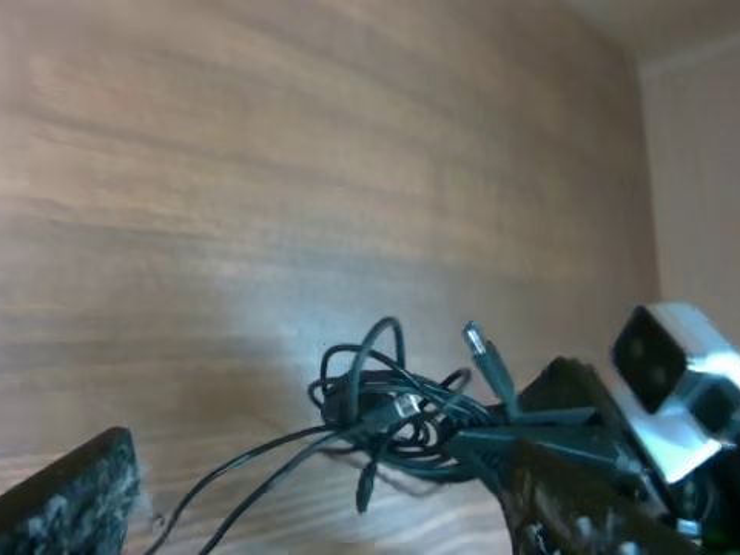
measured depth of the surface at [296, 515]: 33.4 cm
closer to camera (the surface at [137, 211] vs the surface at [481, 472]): the surface at [481, 472]
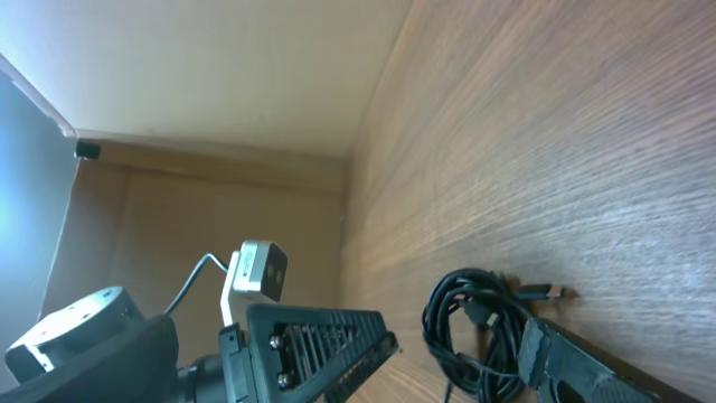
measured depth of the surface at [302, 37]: 63.3 cm
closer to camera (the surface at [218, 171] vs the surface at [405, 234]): the surface at [405, 234]
